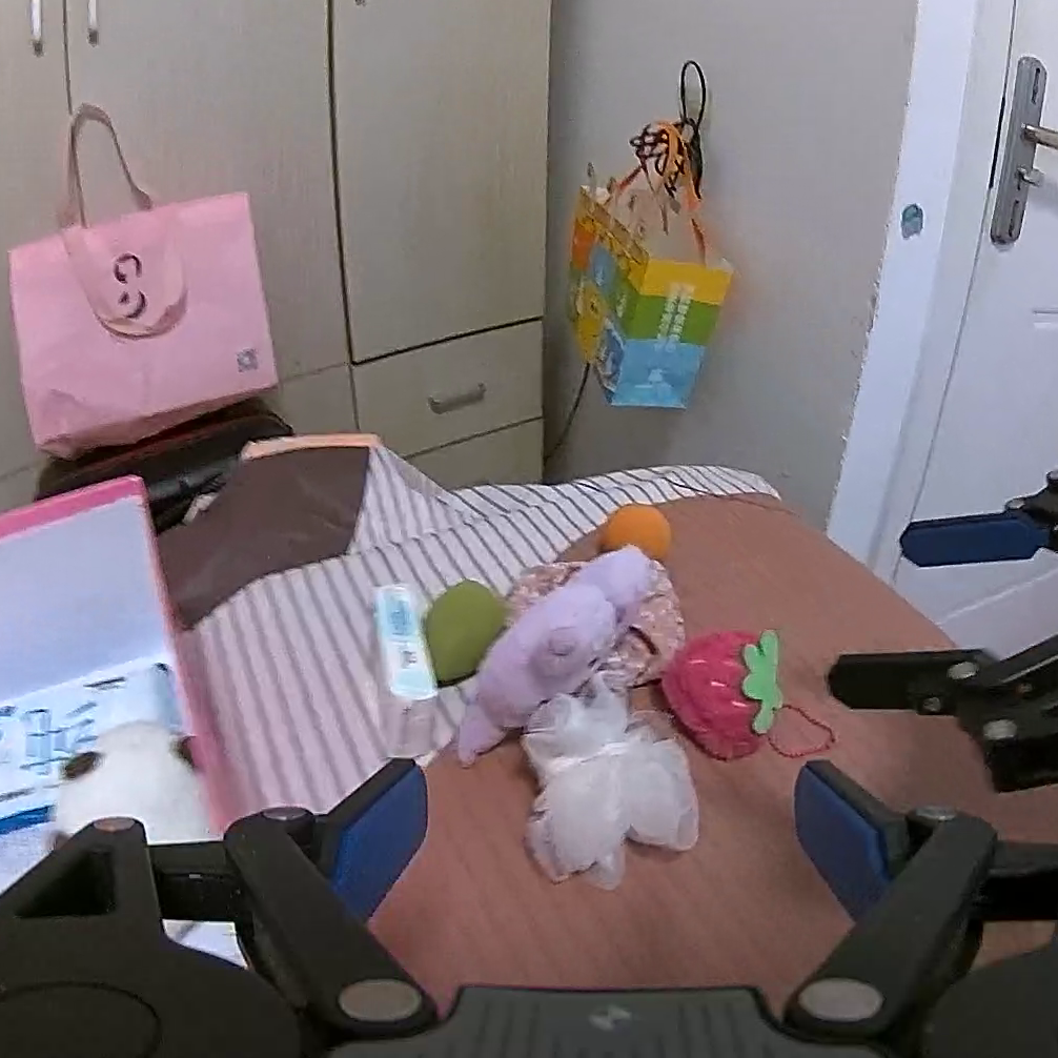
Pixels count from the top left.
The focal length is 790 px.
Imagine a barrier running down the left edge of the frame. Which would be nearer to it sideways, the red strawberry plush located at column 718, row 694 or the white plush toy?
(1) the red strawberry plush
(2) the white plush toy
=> 2
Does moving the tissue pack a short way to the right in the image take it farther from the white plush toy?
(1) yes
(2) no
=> 1
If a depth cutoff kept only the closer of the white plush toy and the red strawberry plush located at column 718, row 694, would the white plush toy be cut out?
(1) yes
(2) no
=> 2
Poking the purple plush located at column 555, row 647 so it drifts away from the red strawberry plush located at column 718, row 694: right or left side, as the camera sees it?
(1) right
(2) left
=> 1
